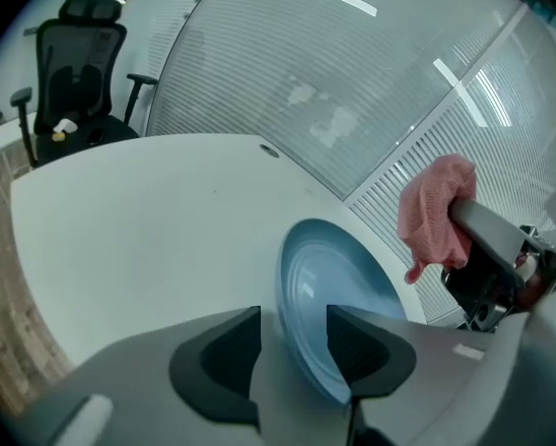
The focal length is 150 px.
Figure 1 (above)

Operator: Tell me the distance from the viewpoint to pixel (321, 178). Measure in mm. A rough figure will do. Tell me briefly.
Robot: About 538 mm.
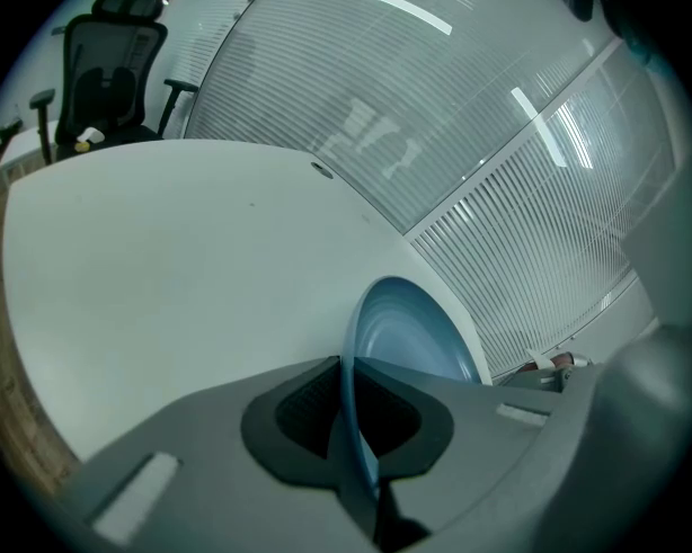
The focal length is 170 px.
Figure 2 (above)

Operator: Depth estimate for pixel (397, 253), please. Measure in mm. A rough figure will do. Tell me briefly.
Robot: Around 366 mm.
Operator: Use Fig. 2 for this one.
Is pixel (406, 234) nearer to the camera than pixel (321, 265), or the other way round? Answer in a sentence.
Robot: Pixel (321, 265) is closer.
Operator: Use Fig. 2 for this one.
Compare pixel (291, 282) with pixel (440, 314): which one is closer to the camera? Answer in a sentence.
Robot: Pixel (291, 282) is closer.
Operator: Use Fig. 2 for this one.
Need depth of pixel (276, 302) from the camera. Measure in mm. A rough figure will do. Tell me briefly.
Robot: Roughly 115 mm from the viewpoint.
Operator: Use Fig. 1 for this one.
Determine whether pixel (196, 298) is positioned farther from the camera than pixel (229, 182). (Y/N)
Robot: N
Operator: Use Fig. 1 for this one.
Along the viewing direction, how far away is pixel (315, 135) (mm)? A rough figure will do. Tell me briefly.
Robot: Roughly 485 mm from the viewpoint.
